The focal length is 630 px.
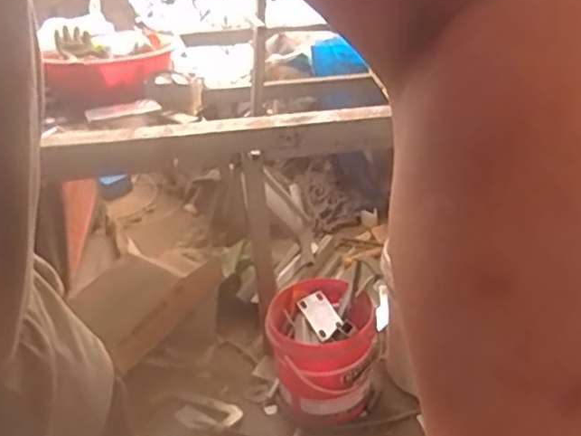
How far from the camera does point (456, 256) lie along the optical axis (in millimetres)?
146

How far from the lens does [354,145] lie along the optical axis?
1413mm

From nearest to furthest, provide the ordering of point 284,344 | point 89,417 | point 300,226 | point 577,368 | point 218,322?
point 577,368
point 89,417
point 284,344
point 218,322
point 300,226

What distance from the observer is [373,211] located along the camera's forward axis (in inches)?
98.78

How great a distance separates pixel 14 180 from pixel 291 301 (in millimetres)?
1465

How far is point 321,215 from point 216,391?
984 millimetres

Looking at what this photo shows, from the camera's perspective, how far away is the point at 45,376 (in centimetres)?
40.5

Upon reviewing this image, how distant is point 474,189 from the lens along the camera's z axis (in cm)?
14.1

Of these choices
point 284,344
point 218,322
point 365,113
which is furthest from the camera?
point 218,322

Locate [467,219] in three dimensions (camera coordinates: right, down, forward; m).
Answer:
(0.041, 0.000, 0.143)

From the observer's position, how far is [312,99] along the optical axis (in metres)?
2.494

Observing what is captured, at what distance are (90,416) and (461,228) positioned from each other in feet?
1.261

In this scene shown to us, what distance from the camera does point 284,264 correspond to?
218.7 centimetres

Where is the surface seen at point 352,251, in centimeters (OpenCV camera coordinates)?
(23.8, 12.4, 239.0)

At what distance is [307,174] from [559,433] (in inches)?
99.85

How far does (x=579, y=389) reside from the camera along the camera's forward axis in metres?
0.129

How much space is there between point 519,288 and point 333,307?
1.561 metres

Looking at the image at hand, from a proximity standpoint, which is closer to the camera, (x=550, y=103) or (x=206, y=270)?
(x=550, y=103)

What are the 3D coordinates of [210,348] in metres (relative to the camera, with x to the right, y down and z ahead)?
(-0.230, 0.383, 1.926)

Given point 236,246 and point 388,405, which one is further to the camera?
point 236,246

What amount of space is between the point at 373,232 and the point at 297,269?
443 mm

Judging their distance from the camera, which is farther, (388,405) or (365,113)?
(388,405)

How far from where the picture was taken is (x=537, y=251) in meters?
0.133
